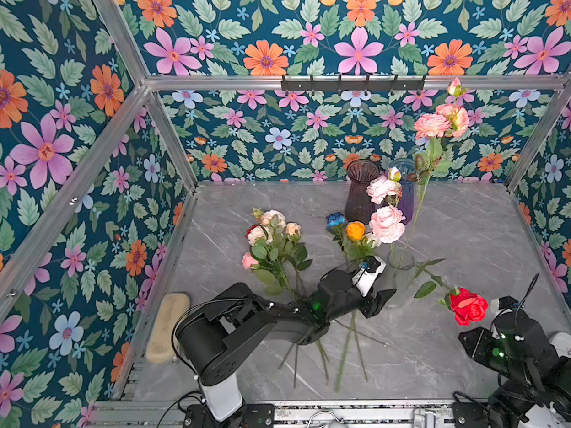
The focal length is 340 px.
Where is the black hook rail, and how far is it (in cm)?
(312, 85), 93.6 cm
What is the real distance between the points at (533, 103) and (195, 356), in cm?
110.6
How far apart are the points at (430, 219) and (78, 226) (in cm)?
96.3
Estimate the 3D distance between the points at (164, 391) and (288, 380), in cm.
29.4
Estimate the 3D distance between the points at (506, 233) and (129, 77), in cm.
120.9
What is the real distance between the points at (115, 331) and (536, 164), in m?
1.36
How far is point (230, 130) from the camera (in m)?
1.08
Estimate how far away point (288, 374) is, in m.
0.82
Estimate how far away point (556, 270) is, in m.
1.03
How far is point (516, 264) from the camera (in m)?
1.01
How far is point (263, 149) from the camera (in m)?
1.15
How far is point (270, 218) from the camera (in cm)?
101.1
